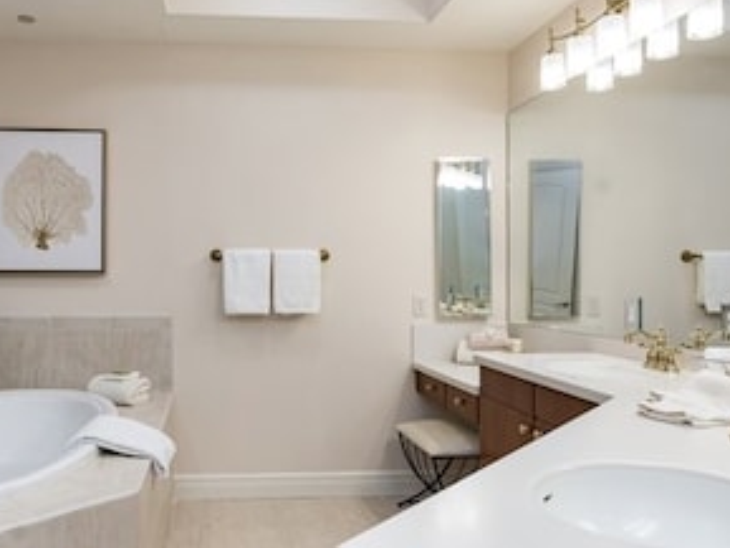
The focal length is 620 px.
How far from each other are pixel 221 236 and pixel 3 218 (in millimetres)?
1069

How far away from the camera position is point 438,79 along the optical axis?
3.36 meters

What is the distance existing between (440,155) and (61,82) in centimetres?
196

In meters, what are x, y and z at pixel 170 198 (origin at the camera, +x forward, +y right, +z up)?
(3.01, -1.00, 0.38)

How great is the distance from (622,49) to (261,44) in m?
1.60

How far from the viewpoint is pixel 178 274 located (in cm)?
302

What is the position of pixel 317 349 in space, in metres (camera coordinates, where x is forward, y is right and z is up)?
(3.18, -0.27, -0.39)

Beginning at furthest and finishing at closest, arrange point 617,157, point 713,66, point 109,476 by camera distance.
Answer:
point 617,157 > point 713,66 > point 109,476

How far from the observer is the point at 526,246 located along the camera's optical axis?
3269 mm

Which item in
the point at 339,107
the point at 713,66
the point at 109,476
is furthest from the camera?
the point at 339,107

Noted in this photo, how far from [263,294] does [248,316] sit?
164mm

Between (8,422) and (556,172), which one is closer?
(8,422)

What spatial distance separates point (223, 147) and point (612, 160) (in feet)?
5.69

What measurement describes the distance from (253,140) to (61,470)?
192cm

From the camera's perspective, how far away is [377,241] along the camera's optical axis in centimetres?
326

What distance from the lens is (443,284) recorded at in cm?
333

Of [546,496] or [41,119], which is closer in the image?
[546,496]

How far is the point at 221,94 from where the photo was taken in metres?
3.07

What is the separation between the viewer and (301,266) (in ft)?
10.1

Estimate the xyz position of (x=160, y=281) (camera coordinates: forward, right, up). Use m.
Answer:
(3.00, -1.05, -0.04)

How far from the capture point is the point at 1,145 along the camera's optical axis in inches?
110

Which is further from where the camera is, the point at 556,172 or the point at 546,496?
the point at 556,172

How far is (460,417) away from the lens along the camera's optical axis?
3.17 metres
